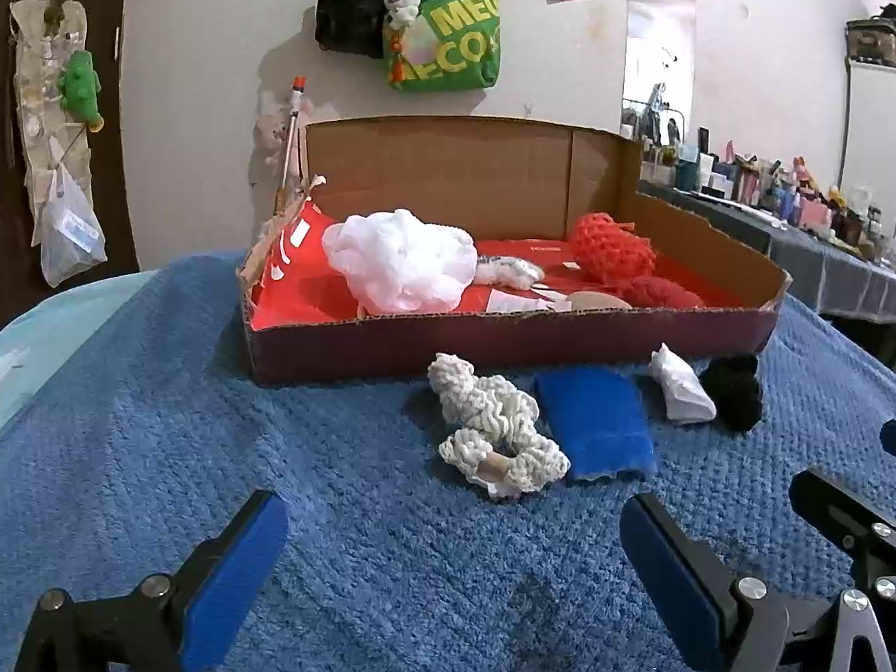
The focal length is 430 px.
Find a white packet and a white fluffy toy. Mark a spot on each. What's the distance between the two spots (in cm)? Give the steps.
White packet: at (686, 399), depth ≈ 19.2 cm
White fluffy toy: at (495, 414), depth ≈ 17.1 cm
Gap across the image ≈ 10.2 cm
Depth gap = 19.2 − 17.1 = 2.1 cm
Distance = √(gap across the image² + depth gap²) = √(10.2² + 2.1²) = 10.4 cm
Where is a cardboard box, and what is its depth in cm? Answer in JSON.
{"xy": [498, 178], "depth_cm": 41.5}
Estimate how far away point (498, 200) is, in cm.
42.8
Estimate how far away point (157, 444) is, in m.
0.167
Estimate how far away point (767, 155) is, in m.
1.208
